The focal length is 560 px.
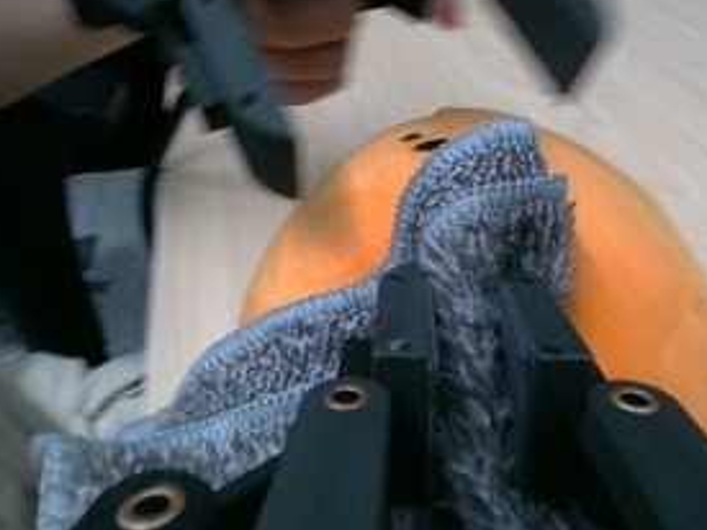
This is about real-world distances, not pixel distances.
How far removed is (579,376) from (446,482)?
0.03 metres

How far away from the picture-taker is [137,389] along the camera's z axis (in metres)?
0.33

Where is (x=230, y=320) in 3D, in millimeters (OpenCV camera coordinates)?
(-53, 24, 251)

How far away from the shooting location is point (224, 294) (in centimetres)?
26.3

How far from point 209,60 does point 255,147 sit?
0.81 inches

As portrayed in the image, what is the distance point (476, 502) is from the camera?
0.08 metres

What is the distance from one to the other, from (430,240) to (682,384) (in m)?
0.05

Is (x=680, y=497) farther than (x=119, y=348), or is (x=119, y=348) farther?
(x=119, y=348)

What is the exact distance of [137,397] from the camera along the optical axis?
32.7 centimetres

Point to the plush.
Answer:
(628, 279)

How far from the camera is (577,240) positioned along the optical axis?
0.10 m

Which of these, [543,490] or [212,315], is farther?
[212,315]

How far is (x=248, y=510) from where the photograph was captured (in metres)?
0.07

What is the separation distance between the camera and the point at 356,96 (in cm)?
38.5

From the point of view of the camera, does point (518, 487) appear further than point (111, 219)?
No

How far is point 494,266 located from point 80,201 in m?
1.73

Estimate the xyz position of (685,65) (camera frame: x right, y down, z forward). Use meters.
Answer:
(0.212, -0.128, 0.340)

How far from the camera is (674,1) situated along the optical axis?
0.41 metres
